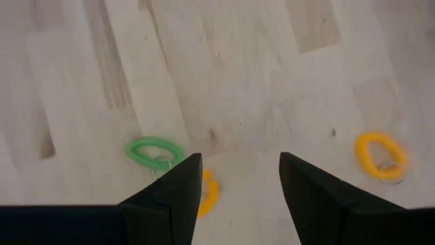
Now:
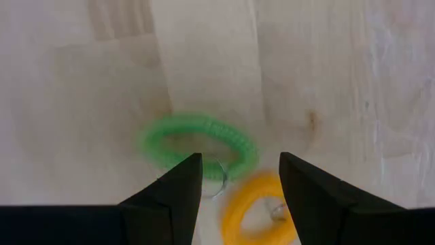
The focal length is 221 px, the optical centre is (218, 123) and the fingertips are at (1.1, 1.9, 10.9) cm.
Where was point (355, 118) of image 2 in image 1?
[236, 131]
